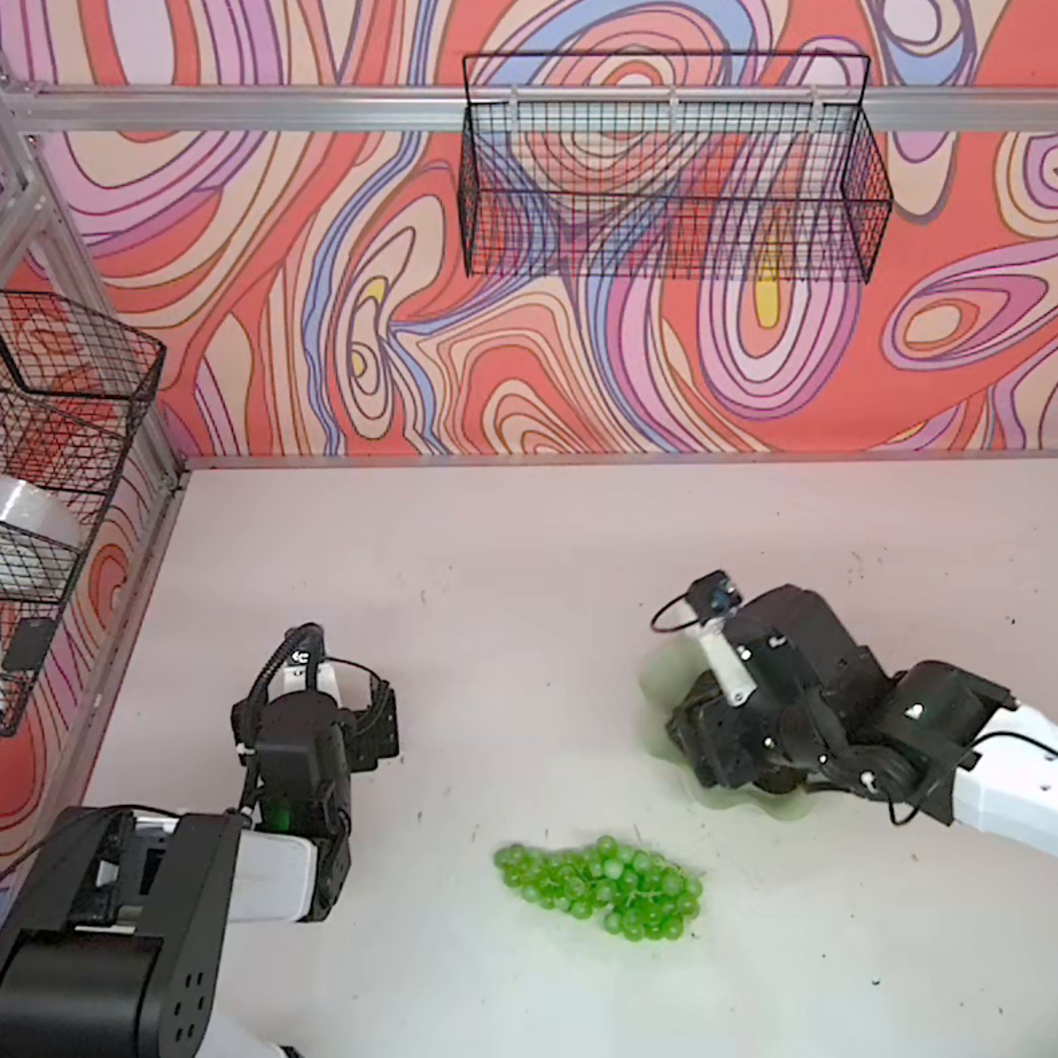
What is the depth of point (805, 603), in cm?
60.2
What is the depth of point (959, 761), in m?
0.532
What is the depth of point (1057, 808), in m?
0.503
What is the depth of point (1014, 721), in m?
0.544
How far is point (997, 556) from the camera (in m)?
1.148
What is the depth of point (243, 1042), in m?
0.603
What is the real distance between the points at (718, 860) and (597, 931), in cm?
13.3
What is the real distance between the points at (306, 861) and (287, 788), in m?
0.068
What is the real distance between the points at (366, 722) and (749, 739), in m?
0.325
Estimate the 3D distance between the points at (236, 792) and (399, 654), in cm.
43.4
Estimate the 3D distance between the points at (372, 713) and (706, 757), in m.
0.286
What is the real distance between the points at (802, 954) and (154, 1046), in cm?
57.7
